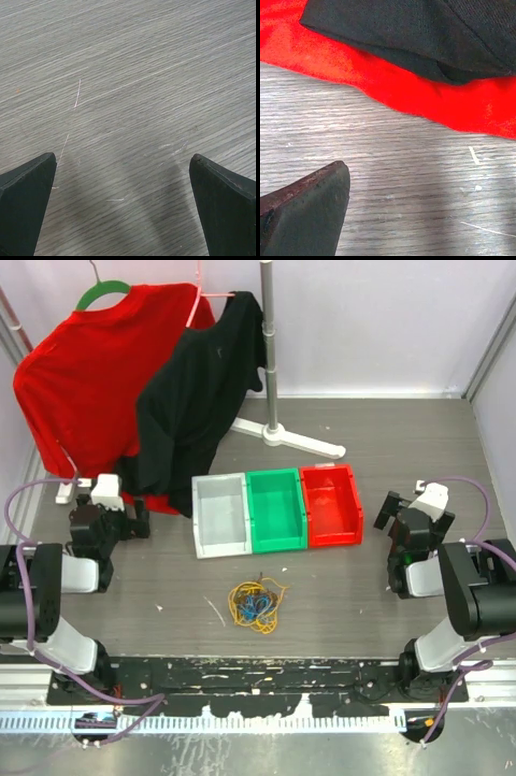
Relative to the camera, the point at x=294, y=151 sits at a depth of 7.8 inches.
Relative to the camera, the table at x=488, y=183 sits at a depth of 6.8 inches.
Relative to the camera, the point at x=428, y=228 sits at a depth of 6.7 inches.
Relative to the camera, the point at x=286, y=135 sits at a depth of 7.9 inches.
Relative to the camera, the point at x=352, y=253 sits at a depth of 6.8 inches.
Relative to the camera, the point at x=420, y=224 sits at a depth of 6.7 inches.
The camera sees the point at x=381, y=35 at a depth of 5.4 inches.
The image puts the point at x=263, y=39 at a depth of 7.0 inches.
